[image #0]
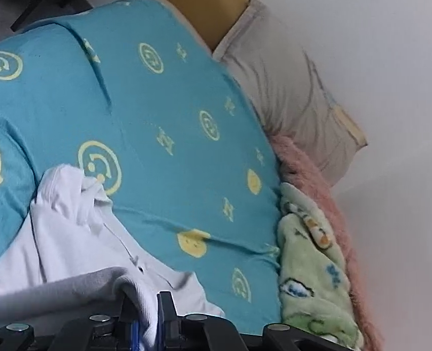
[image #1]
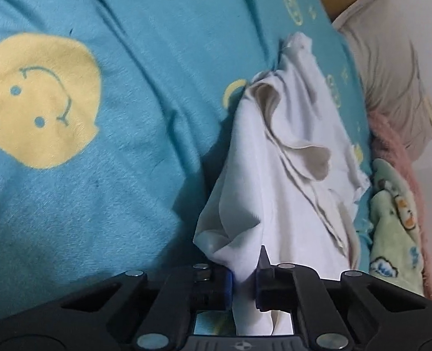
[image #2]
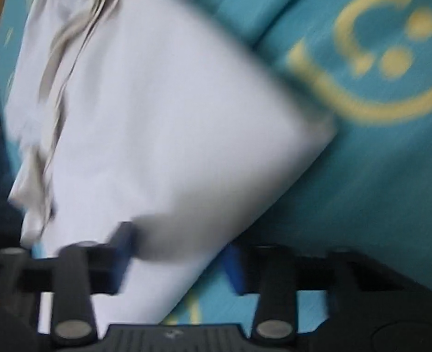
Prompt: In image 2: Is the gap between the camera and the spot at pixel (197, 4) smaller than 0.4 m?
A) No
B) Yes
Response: B

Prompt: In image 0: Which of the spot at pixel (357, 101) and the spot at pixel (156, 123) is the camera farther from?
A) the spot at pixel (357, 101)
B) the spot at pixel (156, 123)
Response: A

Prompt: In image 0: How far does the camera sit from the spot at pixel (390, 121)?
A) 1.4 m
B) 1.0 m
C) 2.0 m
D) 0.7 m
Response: A

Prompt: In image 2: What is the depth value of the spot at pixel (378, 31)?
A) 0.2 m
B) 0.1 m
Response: B

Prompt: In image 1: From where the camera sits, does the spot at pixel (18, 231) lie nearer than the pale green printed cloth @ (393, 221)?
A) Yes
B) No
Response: A

